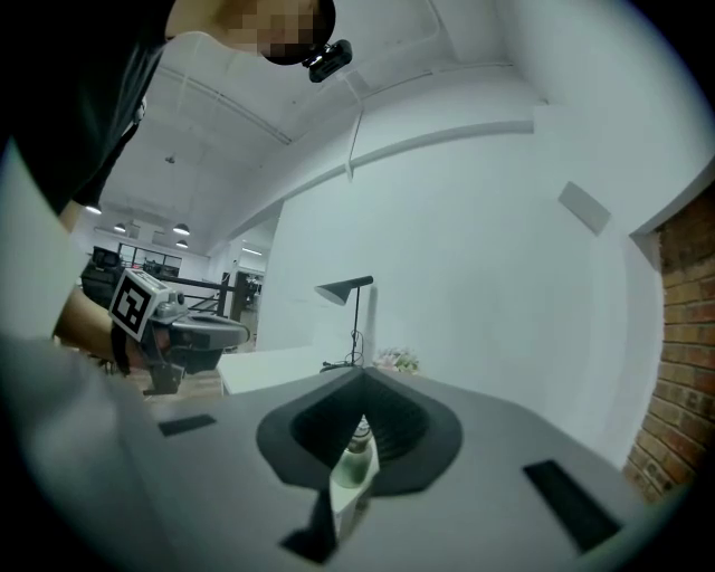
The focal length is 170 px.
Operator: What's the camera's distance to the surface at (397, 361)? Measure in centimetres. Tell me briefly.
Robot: 55.4 centimeters.
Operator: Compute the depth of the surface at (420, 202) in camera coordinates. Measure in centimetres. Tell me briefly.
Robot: 82.5 centimeters.
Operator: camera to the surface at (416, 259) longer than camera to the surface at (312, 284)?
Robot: no
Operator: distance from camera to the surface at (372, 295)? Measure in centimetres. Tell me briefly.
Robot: 89.4 centimeters.
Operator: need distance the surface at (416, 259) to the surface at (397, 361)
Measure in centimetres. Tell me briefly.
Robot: Just about 47.4 centimeters.
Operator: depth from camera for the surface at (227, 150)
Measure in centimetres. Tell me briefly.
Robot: Around 223.6 centimeters.
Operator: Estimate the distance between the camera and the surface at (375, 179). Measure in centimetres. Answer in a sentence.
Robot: It's roughly 103.6 centimeters from the lens.
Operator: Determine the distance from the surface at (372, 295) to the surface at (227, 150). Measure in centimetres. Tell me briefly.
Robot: roughly 402.7 centimeters
